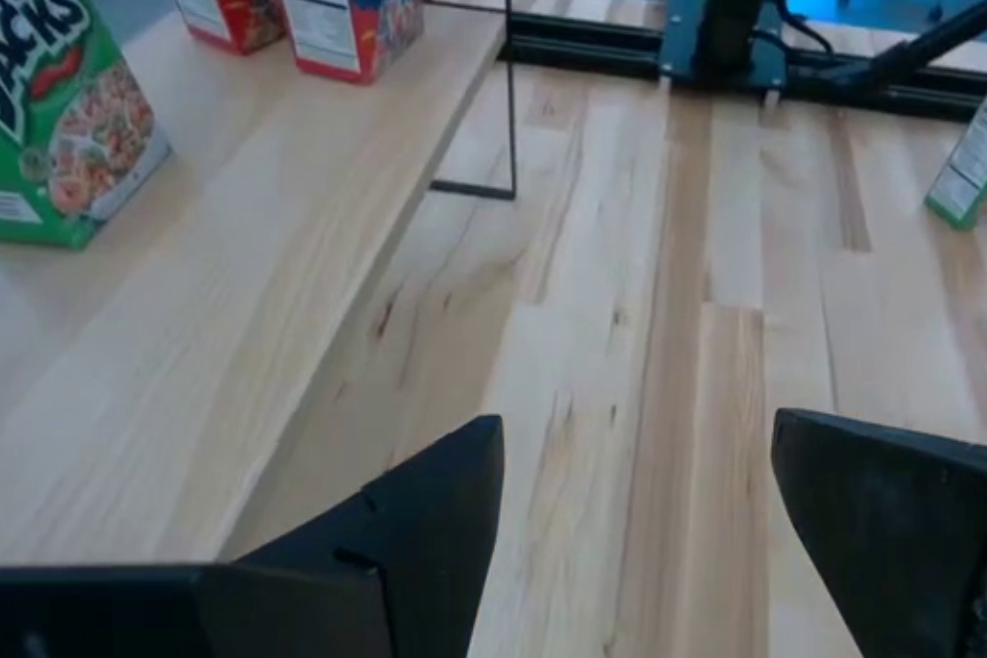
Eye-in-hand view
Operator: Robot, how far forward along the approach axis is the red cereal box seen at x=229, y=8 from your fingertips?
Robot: Roughly 27.1 cm
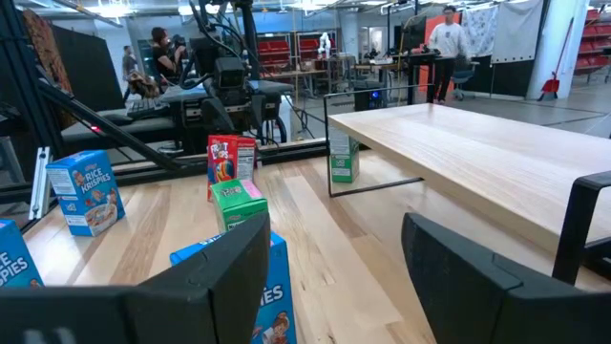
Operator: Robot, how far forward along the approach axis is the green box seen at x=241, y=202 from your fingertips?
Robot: Roughly 17.1 cm
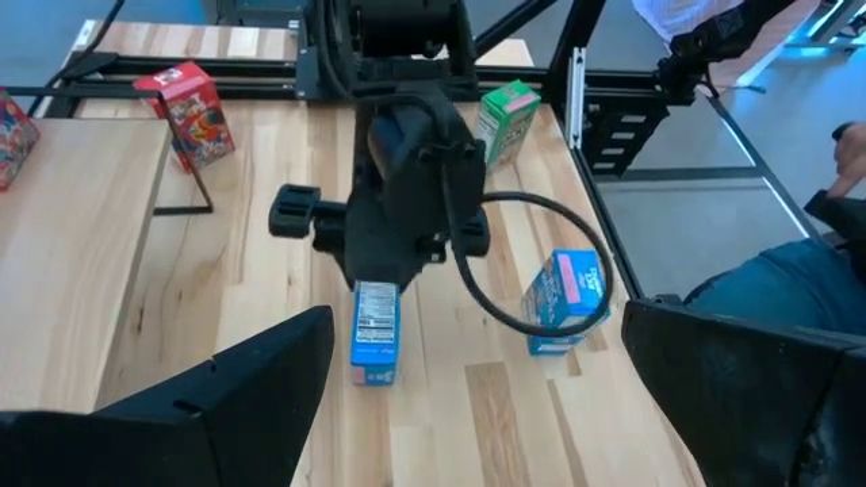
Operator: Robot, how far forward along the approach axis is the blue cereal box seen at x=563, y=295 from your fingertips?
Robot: Roughly 28.8 cm
